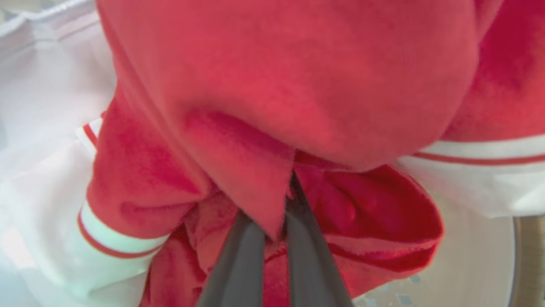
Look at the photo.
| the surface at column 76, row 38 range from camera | 9.7 centimetres. |
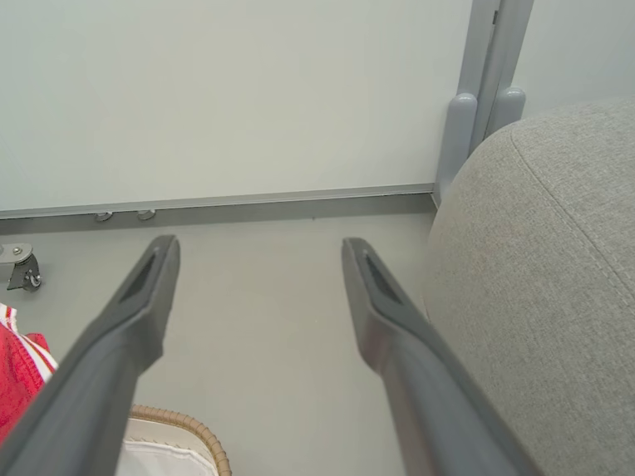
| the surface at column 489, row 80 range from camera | 62.0 centimetres. |
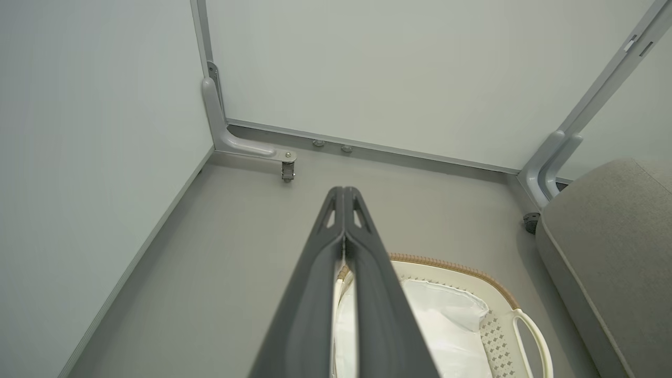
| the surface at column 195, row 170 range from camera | 58.4 centimetres. |
